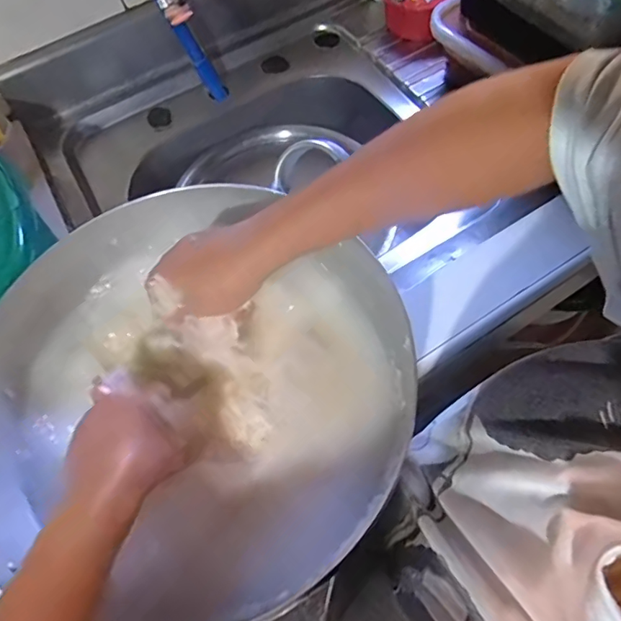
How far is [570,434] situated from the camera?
24.0 centimetres

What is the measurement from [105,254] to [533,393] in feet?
1.222

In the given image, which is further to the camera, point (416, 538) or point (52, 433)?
point (52, 433)

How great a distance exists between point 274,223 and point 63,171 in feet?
1.629

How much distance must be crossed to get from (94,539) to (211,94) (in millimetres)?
652

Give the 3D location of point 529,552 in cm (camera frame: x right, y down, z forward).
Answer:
(9.7, 10.6, 22.8)

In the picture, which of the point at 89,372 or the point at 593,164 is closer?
the point at 593,164

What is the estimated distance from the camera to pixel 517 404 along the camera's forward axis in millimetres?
282

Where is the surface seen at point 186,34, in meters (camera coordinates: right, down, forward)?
(-0.165, -0.368, 0.638)

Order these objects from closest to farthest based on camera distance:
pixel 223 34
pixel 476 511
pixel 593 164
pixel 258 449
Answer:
pixel 593 164, pixel 476 511, pixel 258 449, pixel 223 34

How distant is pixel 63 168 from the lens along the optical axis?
0.696m

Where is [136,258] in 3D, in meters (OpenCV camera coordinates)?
(-0.162, -0.050, 0.473)

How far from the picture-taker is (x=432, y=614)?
25.0 centimetres

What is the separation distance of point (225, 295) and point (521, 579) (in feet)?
0.759

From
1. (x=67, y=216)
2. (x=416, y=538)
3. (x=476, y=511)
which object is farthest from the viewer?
(x=67, y=216)

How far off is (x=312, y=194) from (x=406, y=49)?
577 millimetres

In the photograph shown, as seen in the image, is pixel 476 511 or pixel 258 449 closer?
pixel 476 511

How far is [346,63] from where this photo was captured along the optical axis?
2.467ft

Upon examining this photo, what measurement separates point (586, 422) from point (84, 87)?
842 millimetres

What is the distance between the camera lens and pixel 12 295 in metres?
0.422

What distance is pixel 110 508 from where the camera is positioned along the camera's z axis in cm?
29.4

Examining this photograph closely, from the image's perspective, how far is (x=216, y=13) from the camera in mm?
711

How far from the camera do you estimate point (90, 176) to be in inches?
28.21
